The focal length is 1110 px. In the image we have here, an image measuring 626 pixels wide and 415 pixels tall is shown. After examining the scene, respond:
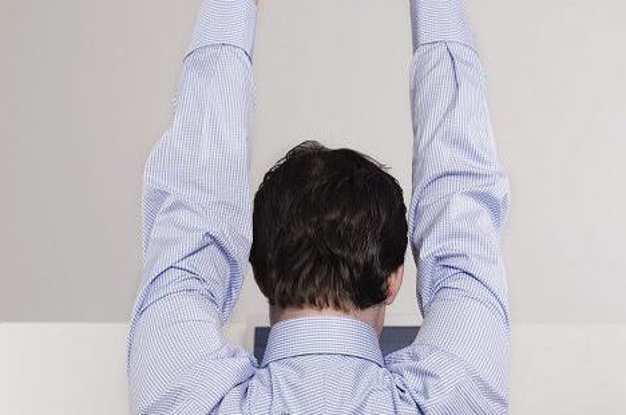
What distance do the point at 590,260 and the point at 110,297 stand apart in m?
1.88

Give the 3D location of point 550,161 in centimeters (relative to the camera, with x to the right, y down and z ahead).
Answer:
(94, -18, 433)

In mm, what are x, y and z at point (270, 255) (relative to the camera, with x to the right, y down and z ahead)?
(-38, 43, 1008)

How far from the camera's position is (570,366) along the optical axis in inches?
83.0

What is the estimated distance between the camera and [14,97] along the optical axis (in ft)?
14.5

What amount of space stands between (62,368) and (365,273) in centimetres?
128

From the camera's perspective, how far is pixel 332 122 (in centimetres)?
434

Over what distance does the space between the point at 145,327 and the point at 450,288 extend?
10.3 inches

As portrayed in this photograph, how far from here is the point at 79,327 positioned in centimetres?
212

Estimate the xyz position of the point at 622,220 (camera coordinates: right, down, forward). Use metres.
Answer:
(1.22, 0.05, 4.31)

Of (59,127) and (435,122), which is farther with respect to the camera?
(59,127)

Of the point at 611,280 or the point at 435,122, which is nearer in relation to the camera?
the point at 435,122

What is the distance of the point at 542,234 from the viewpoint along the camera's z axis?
430cm

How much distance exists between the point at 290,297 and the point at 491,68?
3.50 metres

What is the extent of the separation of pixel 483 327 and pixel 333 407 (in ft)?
0.47

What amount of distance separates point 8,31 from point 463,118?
12.2 feet

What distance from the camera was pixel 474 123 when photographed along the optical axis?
1.02 metres

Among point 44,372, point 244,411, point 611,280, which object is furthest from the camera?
point 611,280

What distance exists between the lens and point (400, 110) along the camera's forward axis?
4323 millimetres

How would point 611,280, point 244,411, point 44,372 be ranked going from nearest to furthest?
point 244,411
point 44,372
point 611,280

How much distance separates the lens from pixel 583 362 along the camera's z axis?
6.92 feet

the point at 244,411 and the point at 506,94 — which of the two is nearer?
the point at 244,411

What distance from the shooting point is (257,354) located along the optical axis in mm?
1935
